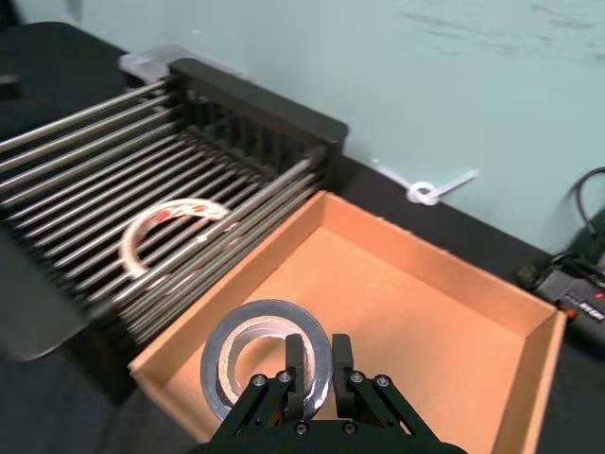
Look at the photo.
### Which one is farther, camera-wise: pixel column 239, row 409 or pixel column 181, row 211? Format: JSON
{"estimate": "pixel column 181, row 211"}

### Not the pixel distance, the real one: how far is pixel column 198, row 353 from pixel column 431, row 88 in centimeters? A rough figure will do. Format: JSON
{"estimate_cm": 29}

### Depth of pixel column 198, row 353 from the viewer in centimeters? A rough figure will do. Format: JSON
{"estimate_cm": 26}

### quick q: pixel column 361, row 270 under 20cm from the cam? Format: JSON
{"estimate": false}

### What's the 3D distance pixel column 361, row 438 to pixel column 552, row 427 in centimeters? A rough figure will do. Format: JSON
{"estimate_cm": 19}

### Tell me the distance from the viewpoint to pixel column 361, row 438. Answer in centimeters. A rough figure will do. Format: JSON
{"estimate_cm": 12}

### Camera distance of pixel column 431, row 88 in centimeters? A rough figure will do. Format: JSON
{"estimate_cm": 33}

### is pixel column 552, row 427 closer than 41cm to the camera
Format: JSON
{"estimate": true}

